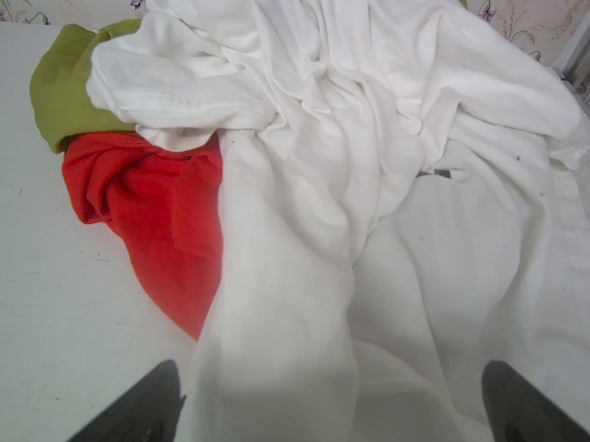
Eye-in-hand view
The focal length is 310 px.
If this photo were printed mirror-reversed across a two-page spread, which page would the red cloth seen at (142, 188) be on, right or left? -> right
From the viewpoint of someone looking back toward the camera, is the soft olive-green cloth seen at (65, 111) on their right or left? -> right
